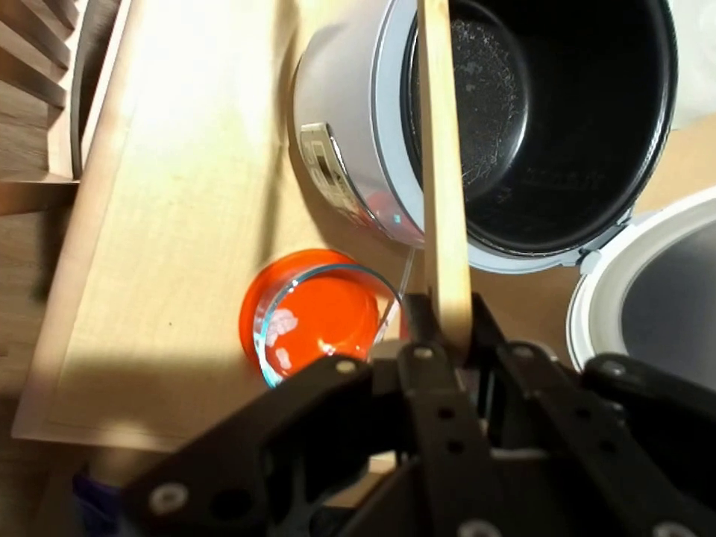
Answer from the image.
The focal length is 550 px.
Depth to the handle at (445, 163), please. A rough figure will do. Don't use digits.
Seven inches.
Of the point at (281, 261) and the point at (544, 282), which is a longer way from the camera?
The point at (544, 282).
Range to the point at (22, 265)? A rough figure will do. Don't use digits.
Fifty inches.
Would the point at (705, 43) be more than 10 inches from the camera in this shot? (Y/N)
Y.
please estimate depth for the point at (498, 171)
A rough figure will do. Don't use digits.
Twenty-two inches.
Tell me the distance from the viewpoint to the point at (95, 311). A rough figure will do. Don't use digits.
Twenty inches.
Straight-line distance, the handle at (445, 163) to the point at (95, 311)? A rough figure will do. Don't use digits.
Eighteen inches.
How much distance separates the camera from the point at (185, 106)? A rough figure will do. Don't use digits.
Twenty inches.
